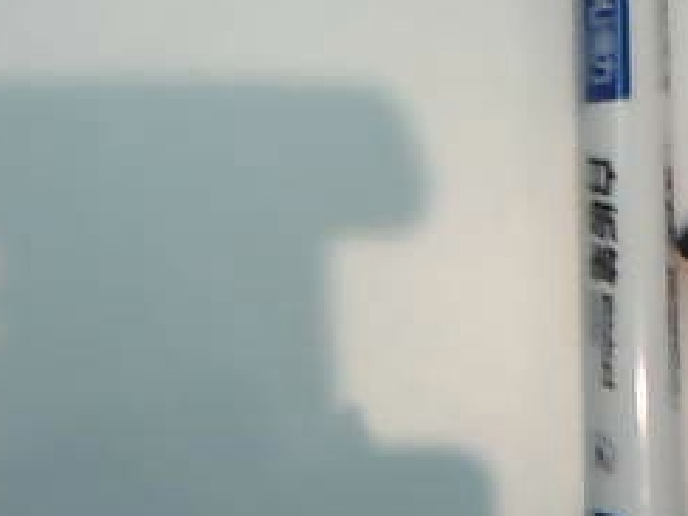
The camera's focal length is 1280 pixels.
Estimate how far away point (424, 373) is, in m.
0.224
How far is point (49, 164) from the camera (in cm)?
22.3
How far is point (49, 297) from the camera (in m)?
0.222
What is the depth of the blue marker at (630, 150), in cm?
22.1
